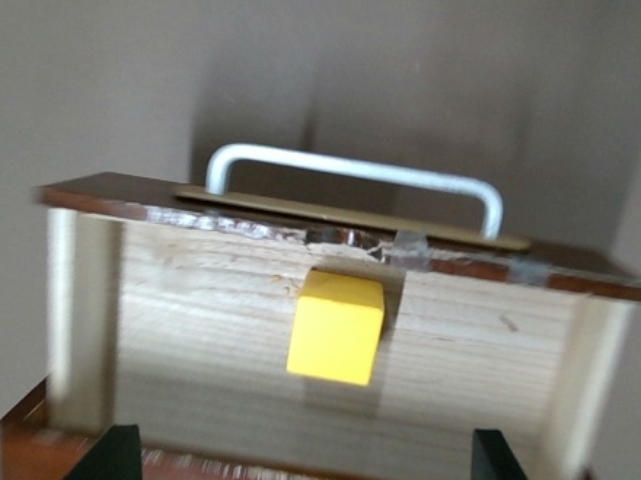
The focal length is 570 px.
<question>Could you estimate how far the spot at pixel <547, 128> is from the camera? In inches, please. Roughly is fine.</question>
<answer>17 inches</answer>
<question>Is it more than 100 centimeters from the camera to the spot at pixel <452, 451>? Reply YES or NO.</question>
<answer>NO</answer>
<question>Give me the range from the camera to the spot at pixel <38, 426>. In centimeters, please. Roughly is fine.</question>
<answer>34 centimeters</answer>
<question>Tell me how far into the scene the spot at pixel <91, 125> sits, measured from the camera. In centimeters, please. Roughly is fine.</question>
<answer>48 centimeters</answer>
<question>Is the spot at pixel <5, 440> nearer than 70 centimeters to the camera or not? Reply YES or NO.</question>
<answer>YES</answer>
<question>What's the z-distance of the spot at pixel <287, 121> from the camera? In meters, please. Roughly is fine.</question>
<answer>0.46 meters</answer>
